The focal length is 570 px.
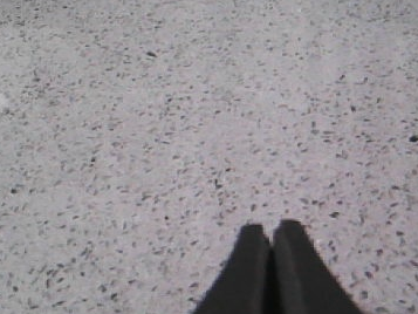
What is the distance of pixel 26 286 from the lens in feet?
0.591

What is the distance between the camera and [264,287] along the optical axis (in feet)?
0.293

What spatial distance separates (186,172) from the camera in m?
0.203

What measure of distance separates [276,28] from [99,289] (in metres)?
0.149

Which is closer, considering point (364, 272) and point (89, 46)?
point (364, 272)

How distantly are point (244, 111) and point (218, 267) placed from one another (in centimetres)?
7.3

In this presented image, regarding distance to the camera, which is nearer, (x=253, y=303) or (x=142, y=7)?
(x=253, y=303)

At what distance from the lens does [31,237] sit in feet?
0.638

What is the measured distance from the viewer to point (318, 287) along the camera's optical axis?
0.287 ft

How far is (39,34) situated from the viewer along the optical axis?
0.984 ft

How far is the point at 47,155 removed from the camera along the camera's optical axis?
0.738 ft

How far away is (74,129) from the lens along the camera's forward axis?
0.234 meters

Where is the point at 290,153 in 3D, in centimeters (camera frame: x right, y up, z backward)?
(2.9, 0.1, -20.1)

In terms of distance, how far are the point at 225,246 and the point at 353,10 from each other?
147 millimetres

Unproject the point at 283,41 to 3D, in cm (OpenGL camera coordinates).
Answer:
(3.4, 5.3, -25.6)

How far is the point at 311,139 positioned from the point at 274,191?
2.8 cm

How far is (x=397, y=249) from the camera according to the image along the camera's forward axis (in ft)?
0.534

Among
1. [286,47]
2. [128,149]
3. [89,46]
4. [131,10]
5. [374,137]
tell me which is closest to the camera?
[374,137]

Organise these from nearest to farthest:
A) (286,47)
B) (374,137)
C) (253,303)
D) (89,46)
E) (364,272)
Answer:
(253,303), (364,272), (374,137), (286,47), (89,46)

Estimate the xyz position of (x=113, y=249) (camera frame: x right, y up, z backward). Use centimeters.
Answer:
(-2.9, -2.8, -18.4)

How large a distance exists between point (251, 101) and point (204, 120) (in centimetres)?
2.0

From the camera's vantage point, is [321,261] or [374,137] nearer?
[321,261]

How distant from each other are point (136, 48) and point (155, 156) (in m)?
0.081
